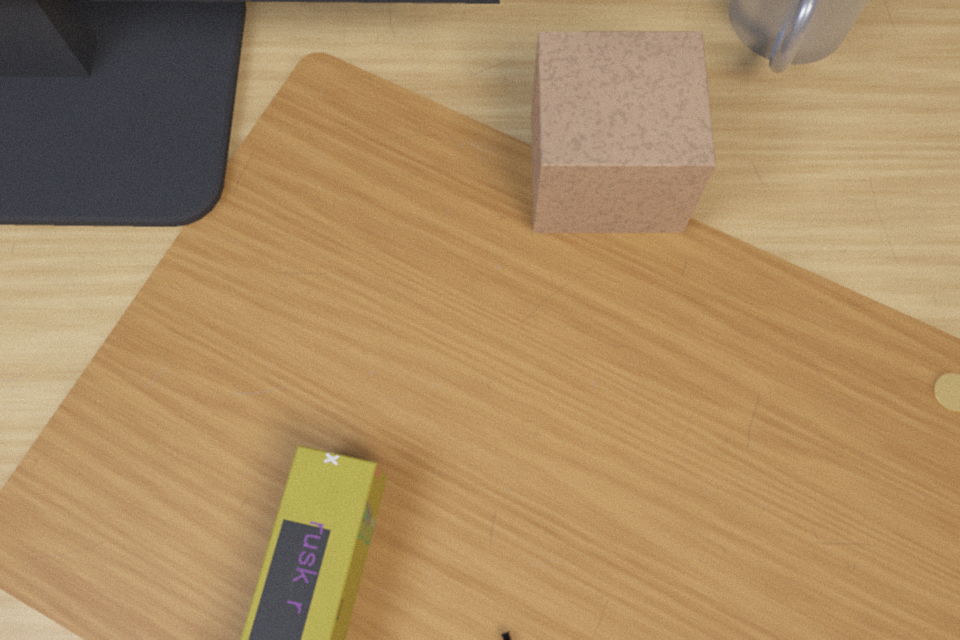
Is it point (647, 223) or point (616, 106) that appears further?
point (647, 223)

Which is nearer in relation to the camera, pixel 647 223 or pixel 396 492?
pixel 396 492

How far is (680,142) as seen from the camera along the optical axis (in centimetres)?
41.9

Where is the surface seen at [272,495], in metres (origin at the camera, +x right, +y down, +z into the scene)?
(-0.103, 0.087, 0.441)

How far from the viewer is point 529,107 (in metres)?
0.52

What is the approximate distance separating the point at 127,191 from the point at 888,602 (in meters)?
0.44

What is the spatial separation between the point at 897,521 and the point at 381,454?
0.26 metres

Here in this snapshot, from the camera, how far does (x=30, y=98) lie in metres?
0.51

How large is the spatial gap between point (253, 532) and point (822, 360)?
0.30 m

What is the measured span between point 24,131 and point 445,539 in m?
0.33

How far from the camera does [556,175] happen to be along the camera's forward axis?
42.5 centimetres

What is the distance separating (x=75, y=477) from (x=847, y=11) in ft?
1.56

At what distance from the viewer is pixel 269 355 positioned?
0.47m

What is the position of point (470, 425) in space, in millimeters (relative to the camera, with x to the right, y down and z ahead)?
(-5, 54, 452)

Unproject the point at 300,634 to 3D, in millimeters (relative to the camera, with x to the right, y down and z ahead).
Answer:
(-76, 134, 377)

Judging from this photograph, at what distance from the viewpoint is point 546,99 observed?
427 millimetres

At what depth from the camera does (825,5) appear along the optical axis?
1.560 feet

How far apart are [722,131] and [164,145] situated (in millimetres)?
317

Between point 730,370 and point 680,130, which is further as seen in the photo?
point 730,370

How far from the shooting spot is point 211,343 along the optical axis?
1.533 ft

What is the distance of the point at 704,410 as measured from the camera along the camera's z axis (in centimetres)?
45.3
